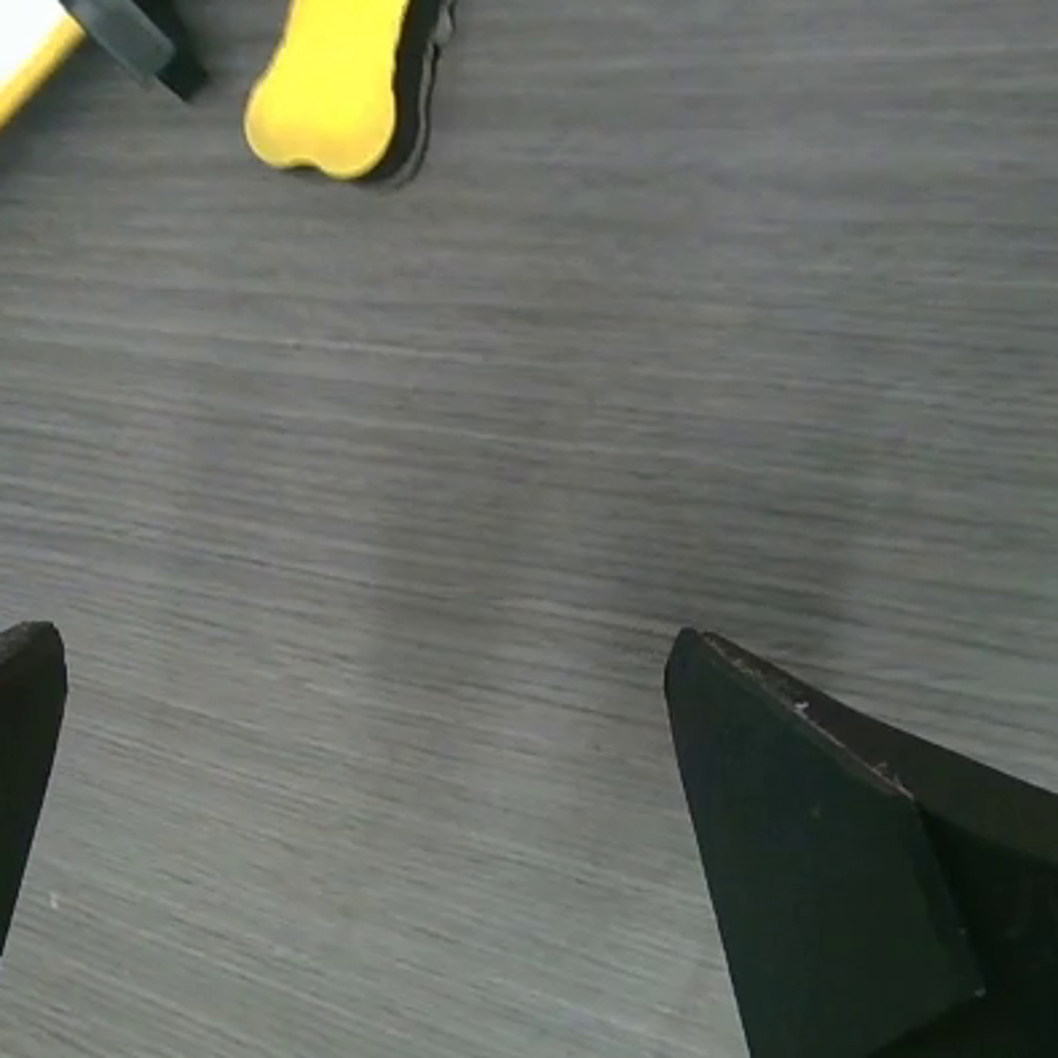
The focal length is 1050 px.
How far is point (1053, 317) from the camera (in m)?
0.190
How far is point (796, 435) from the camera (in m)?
0.208
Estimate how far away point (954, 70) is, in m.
0.198
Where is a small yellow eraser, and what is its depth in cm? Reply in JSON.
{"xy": [354, 28], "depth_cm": 23.0}
